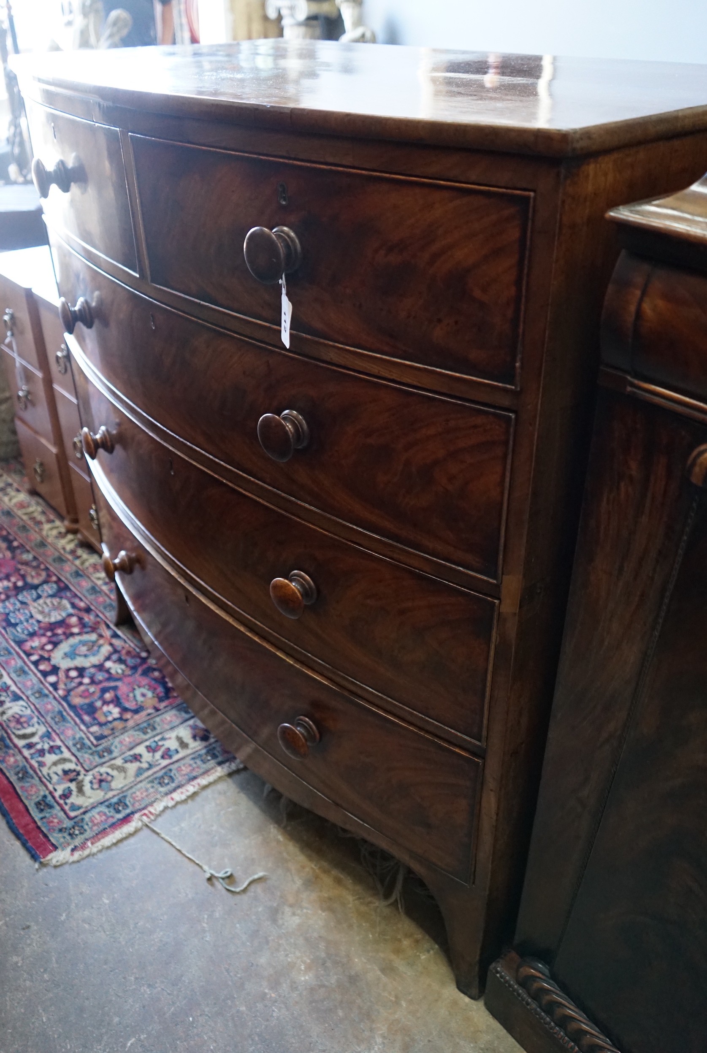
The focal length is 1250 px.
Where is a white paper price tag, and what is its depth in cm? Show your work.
Position in the image: (285, 316)
Endpoints: (283, 275), (285, 347)
Size in pixels = sqrt((285 - 283)**2 + (347 - 275)**2) = 72 px
Real size ~ 8.2 cm
Distance from the camera = focal length * real size / size in pixels = 1250 * 8.2 / 72 = 142.4 cm
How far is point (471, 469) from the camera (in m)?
1.341
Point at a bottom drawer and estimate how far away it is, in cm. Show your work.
Position in the image: (285, 694)
Endpoints: (98, 514), (471, 843)
Size in pixels = sqrt((471 - 98)**2 + (843 - 514)**2) = 497 px
Real size ~ 67.5 cm
Distance from the camera = focal length * real size / size in pixels = 1250 * 67.5 / 497 = 169.8 cm
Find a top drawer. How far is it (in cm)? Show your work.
Position in the image: (349, 253)
Endpoints: (140, 196), (519, 300)
Size in pixels = sqrt((519 - 140)**2 + (300 - 196)**2) = 393 px
Real size ~ 41.9 cm
Distance from the camera = focal length * real size / size in pixels = 1250 * 41.9 / 393 = 133.3 cm
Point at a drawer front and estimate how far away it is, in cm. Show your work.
Position in the image: (340, 409)
Endpoints: (62, 288), (502, 516)
Size in pixels = sqrt((502 - 62)**2 + (516 - 288)**2) = 496 px
Real size ~ 57.9 cm
Distance from the camera = focal length * real size / size in pixels = 1250 * 57.9 / 496 = 145.9 cm
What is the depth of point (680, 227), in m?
1.146
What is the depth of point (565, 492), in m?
1.361
